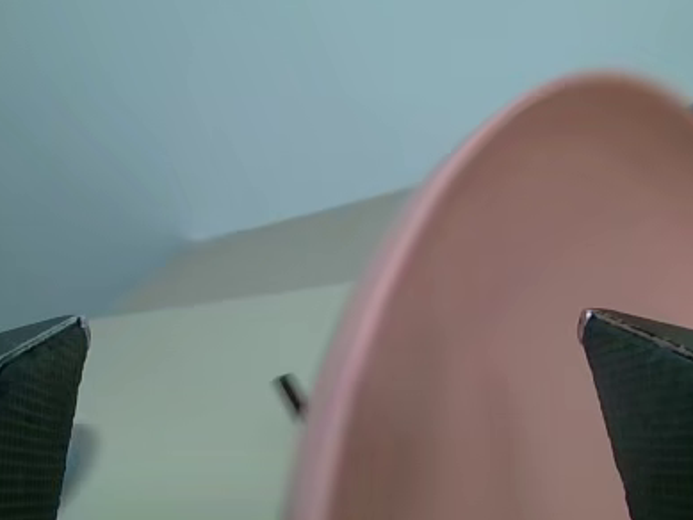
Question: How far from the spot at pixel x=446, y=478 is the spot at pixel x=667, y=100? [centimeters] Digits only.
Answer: 10.7

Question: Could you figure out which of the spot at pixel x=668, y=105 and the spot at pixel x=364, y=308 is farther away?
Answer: spot at pixel x=668, y=105

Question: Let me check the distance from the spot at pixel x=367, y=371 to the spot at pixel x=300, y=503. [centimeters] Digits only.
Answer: 1.7

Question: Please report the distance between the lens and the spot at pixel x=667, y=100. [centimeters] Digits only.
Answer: 15.4

